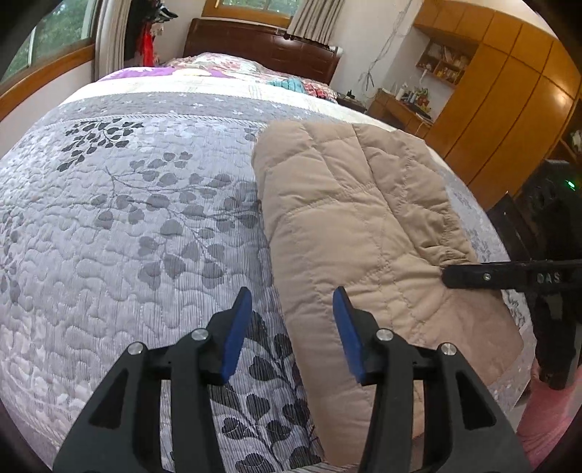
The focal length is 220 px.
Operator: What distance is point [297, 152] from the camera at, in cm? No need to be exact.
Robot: I'd estimate 17 cm.
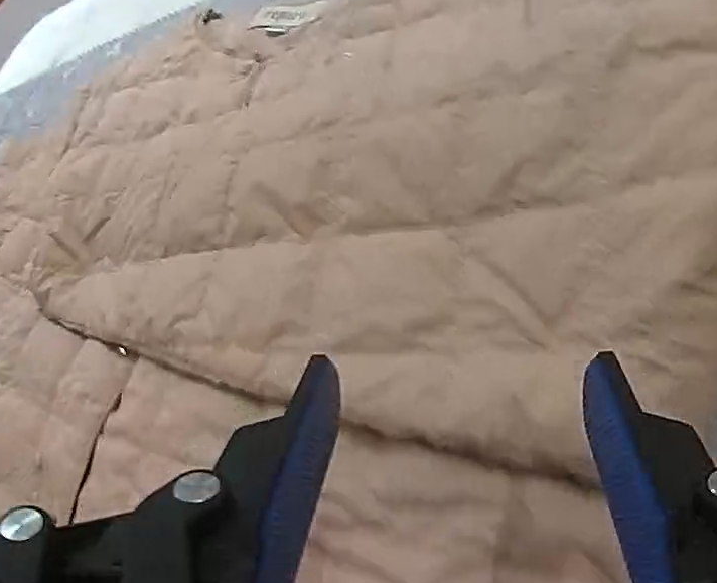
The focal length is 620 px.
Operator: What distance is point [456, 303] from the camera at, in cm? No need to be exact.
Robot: I'd estimate 20 cm.
